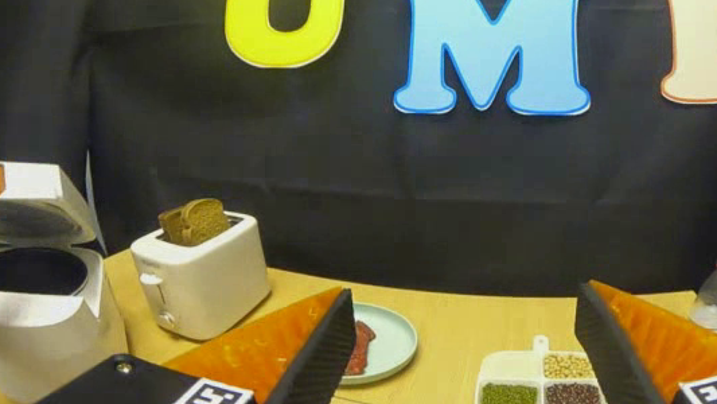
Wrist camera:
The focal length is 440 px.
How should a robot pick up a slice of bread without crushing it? With a gentle, light grip
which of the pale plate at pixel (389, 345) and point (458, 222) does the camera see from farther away point (458, 222)
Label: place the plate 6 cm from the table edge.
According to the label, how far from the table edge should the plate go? 6 cm
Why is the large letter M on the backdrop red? The letter M is not red; it is light blue.
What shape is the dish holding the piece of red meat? The dish is round.
